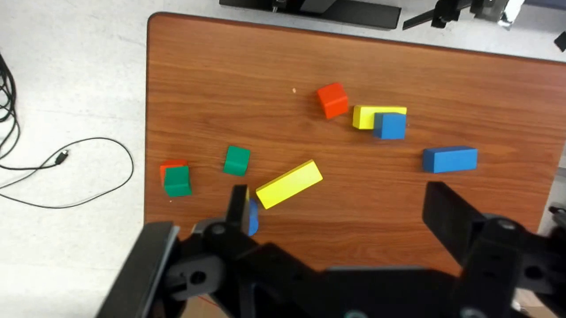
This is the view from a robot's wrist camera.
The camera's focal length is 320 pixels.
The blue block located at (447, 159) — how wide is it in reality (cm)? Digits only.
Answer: 3.3
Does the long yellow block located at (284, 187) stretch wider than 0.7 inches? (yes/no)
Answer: Yes.
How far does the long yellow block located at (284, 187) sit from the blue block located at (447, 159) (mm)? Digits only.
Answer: 226
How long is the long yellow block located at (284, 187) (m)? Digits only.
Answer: 0.091
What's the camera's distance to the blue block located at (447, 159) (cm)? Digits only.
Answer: 44.3
